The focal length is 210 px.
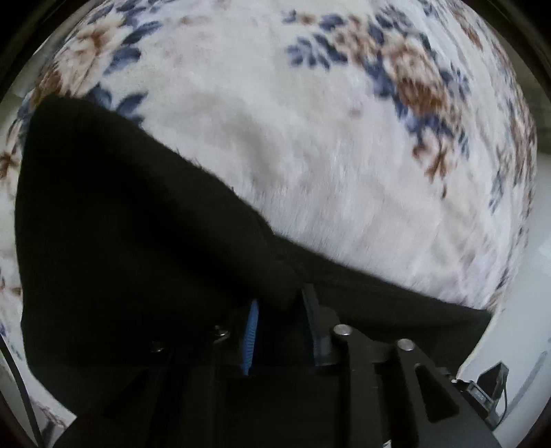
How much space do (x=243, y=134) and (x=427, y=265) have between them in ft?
0.861

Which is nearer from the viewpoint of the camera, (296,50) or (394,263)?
(296,50)

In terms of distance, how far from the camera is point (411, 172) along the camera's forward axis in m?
0.187

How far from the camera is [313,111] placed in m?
0.157

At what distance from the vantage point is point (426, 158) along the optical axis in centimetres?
18.8

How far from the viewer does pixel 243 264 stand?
0.434 ft

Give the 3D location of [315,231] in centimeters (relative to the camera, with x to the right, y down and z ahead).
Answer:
(3.4, 0.0, 17.8)

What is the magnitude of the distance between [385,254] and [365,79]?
0.182 metres

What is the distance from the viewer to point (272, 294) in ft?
0.442

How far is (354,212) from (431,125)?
0.535ft

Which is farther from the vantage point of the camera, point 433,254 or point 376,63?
point 433,254

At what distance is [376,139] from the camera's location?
0.170 metres

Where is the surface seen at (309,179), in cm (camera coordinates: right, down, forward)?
(2.7, -4.3, 16.8)

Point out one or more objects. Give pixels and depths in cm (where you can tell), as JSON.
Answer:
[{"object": "black fabric pants", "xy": [131, 241]}, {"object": "cream floral plush blanket", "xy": [310, 145], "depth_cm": 16.2}]

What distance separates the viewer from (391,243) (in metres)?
0.198

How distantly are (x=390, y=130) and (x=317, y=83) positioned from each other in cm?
8.5

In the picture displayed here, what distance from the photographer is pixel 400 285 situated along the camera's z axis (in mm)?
213
